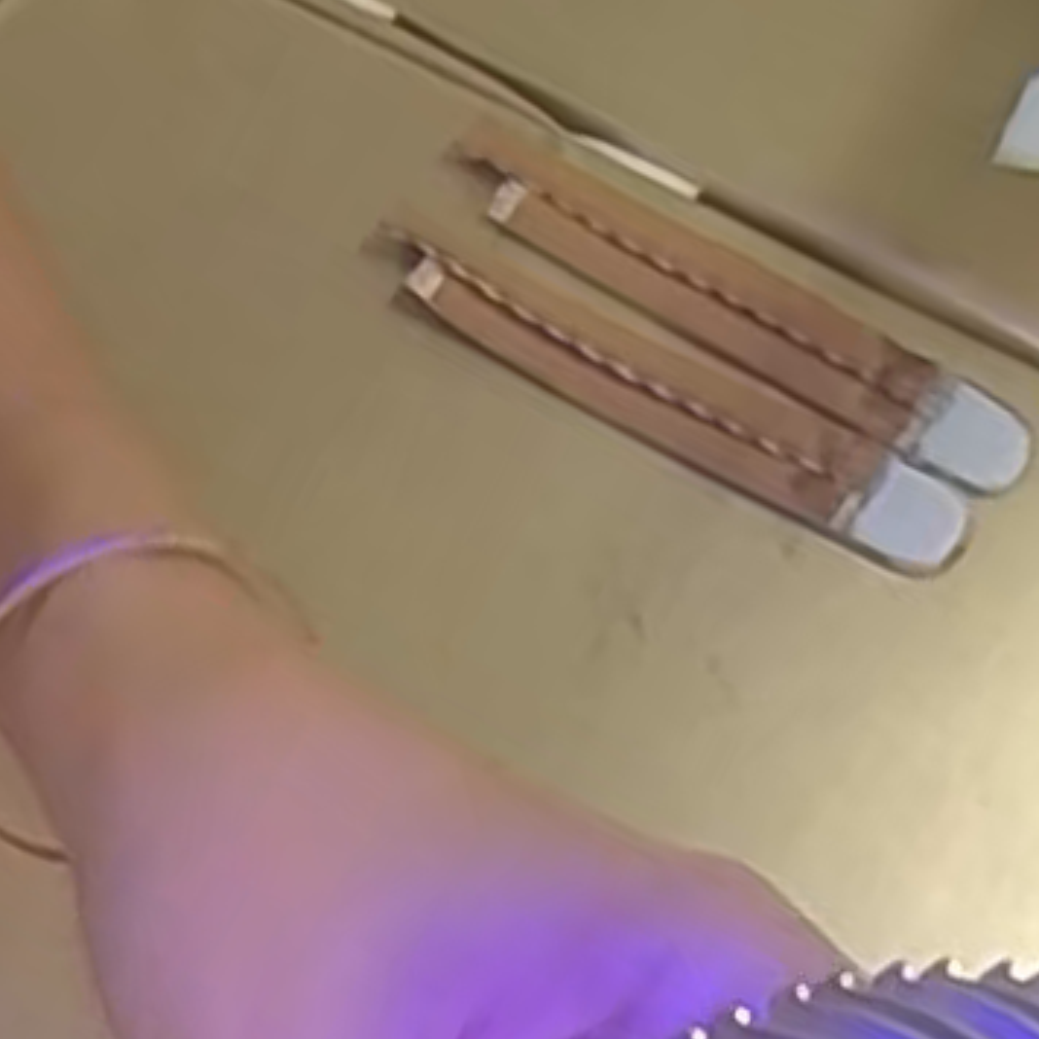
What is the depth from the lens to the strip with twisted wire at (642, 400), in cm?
43.2
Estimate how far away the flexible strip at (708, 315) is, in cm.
44.8
